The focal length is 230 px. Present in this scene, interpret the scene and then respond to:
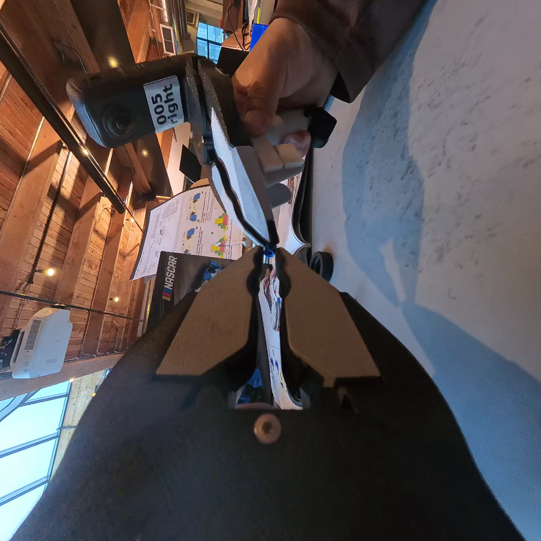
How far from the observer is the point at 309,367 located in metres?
0.067

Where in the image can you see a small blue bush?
(268, 253)

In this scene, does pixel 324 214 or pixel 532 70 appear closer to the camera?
pixel 532 70

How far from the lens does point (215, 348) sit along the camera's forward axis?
72mm

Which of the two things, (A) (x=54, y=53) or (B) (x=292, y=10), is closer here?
(B) (x=292, y=10)

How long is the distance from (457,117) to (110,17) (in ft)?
18.136

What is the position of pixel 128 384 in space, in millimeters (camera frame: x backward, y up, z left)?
(-62, -31, 39)

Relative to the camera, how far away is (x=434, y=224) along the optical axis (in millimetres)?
145

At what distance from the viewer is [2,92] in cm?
264.9

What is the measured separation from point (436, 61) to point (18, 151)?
464.4cm

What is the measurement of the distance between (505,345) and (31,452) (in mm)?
7019

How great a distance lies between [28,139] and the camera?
10.156ft

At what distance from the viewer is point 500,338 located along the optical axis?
107 mm

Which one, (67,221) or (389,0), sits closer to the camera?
(389,0)

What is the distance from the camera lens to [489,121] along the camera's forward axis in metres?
0.119

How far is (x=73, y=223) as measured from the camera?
416.7cm

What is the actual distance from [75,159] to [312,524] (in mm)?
5702

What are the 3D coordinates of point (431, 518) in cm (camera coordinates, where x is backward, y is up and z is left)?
(-3.9, -4.2, -2.7)
